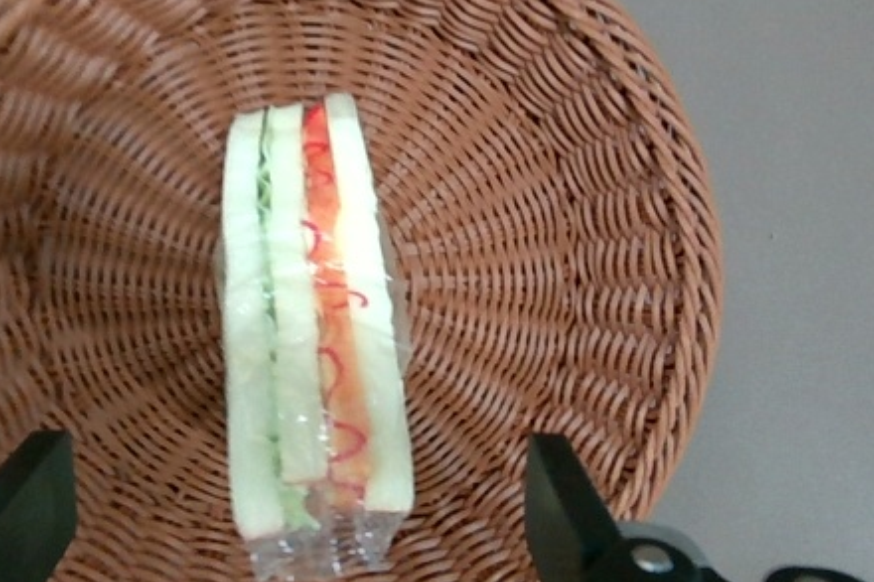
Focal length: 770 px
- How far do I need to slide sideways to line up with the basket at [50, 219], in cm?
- 10.8 cm left.
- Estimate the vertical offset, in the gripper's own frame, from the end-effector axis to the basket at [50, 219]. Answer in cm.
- 2.2 cm up.
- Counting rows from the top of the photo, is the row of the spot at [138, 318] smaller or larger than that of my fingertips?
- Smaller.
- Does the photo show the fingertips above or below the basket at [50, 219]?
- Below.
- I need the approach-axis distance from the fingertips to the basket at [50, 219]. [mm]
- Approximately 141 mm.
